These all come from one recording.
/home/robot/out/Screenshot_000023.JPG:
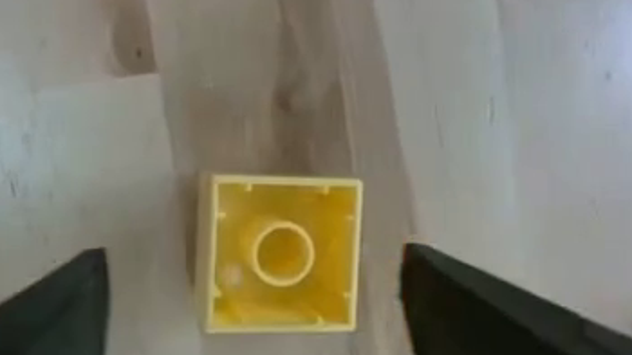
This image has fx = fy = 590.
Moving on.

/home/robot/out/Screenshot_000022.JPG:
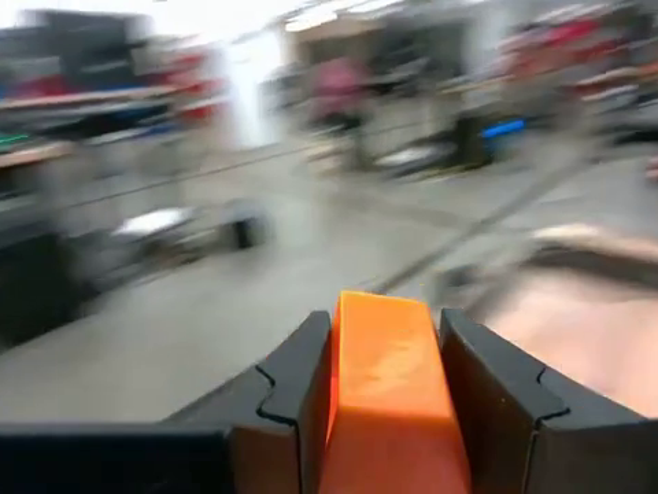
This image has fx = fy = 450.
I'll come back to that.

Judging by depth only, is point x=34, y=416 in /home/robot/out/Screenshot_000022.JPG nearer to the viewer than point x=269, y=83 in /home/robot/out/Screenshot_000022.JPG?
yep
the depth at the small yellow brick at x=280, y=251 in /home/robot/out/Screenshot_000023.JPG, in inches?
about 5.1 inches
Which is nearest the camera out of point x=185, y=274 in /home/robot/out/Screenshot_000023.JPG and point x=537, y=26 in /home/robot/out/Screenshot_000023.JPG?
point x=185, y=274 in /home/robot/out/Screenshot_000023.JPG
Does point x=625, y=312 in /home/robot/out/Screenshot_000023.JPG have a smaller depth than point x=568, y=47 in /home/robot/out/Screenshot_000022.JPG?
yep
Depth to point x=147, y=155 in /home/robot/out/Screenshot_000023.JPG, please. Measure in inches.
about 5.4 inches
